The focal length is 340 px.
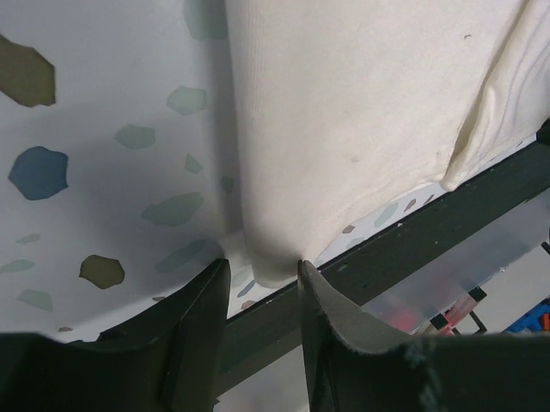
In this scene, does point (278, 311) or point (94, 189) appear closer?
point (94, 189)

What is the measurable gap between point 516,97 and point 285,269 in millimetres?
149

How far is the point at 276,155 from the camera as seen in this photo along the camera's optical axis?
10.8 centimetres

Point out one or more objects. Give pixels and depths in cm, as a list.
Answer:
- cream t-shirt (344, 112): 11.4 cm
- dark table edge rail (447, 215): 26.4 cm

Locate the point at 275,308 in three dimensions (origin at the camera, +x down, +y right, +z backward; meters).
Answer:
(0.063, -0.003, -0.211)

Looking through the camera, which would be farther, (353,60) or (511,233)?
(511,233)

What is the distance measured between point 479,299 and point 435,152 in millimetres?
661

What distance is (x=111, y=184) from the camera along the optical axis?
0.303 feet

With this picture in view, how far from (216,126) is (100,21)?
3.9cm

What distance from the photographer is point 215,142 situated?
3.99 inches

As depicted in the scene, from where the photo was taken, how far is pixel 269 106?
94 millimetres

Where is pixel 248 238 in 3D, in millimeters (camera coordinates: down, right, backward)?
(12, -13, -136)

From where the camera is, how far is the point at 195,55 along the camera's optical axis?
80 millimetres

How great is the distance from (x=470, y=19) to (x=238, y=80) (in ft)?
0.295

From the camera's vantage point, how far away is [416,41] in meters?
0.109

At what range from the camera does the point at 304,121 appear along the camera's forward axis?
0.347 feet

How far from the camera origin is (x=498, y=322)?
1.894m

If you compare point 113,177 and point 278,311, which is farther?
point 278,311
